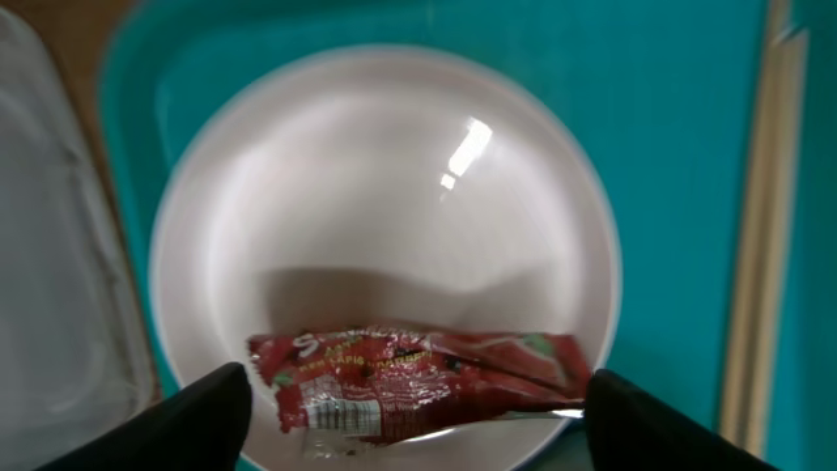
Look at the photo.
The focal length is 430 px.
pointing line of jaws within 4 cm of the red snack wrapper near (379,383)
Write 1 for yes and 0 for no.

0

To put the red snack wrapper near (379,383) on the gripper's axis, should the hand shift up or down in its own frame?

Down

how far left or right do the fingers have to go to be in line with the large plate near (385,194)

Left by 1.4 cm

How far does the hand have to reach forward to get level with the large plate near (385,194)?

10.0 cm

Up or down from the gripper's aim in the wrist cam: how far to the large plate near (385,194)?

Up by 0.9 cm

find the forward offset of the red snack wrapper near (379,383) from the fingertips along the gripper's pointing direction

5.9 cm

